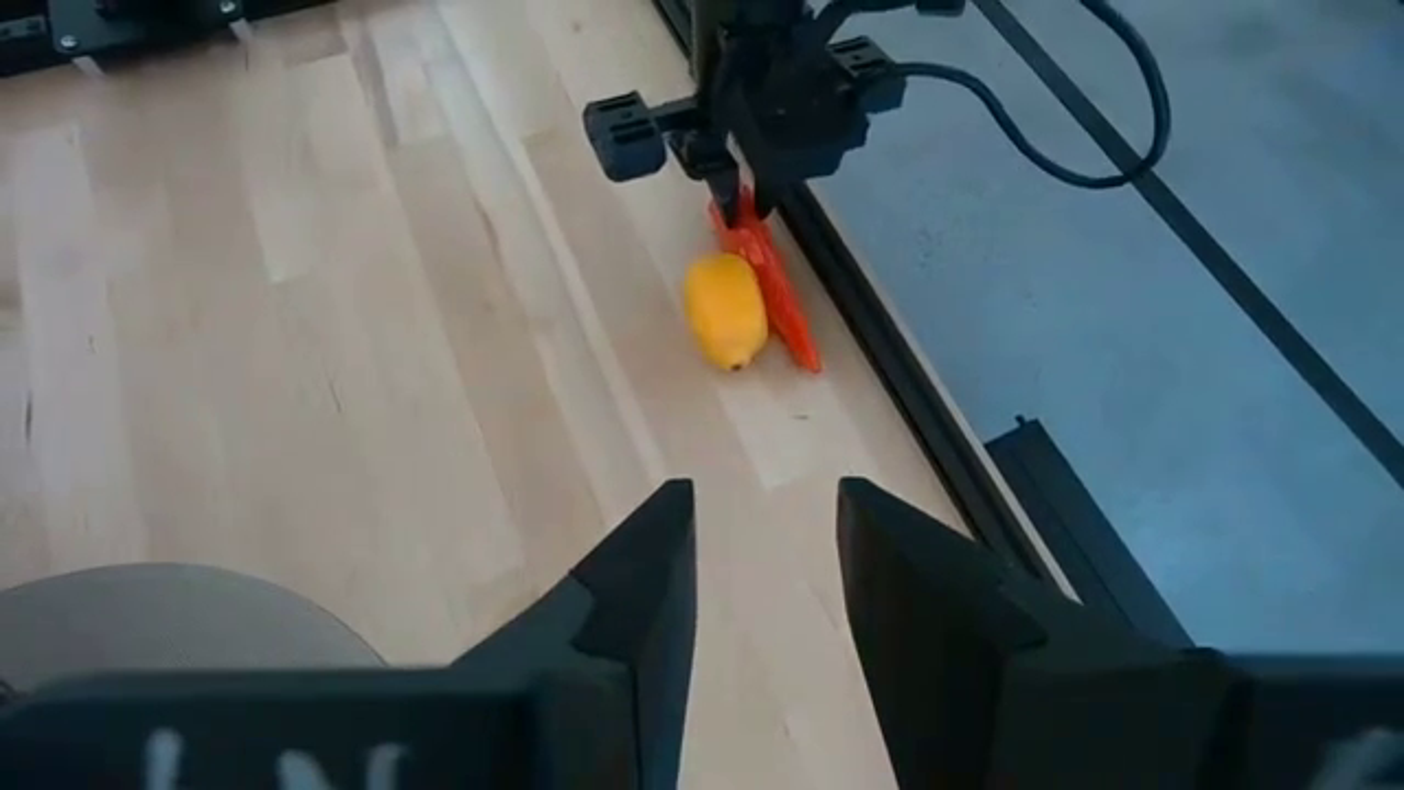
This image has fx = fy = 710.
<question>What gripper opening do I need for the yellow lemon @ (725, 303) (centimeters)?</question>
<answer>It's about 5 centimeters across.</answer>
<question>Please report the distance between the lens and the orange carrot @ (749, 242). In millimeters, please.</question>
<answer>The camera is 459 millimeters from the orange carrot @ (749, 242).</answer>
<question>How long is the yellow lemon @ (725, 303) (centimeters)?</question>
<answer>7 centimeters.</answer>
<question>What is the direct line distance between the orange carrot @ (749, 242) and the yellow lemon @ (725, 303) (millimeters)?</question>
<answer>Estimated: 59 millimeters.</answer>
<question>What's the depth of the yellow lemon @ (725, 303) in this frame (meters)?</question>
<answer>It's 0.42 meters away.</answer>
